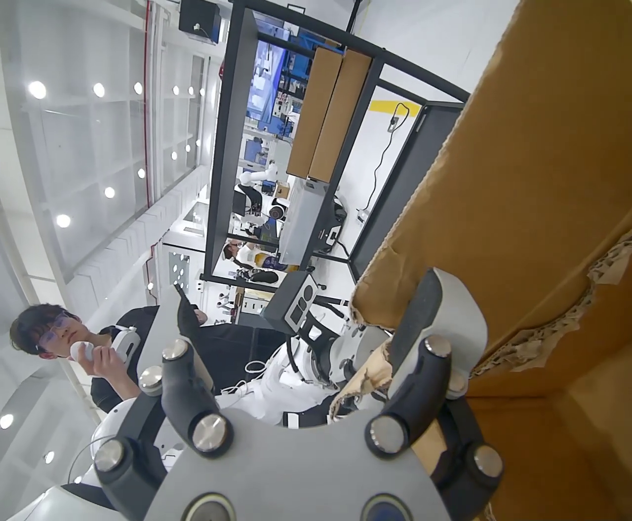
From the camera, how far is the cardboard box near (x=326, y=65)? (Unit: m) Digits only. 0.541
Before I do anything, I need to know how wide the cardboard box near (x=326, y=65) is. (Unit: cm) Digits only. 6.4
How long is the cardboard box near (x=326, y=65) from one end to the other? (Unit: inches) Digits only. 12.0
